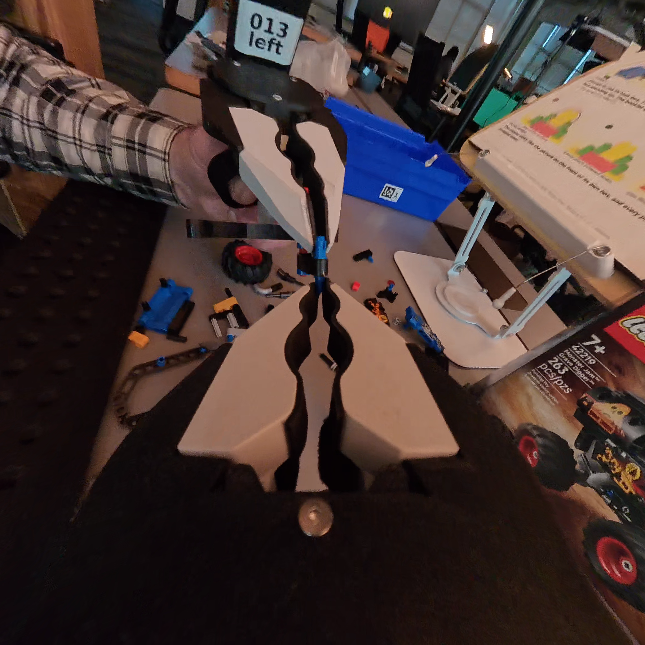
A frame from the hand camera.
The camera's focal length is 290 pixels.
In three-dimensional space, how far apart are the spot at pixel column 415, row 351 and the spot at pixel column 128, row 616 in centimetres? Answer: 8.3 cm.
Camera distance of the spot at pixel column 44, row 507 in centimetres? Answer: 15.2 cm.
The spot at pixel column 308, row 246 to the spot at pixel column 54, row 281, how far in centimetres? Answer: 22.3 cm.
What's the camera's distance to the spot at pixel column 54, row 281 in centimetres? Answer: 22.6 cm.
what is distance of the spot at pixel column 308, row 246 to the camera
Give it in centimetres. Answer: 14.1 cm.
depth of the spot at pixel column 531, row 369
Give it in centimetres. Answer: 24.8 cm.
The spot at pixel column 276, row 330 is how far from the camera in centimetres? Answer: 10.0 cm.
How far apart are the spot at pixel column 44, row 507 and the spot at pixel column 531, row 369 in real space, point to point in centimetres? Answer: 33.9 cm.
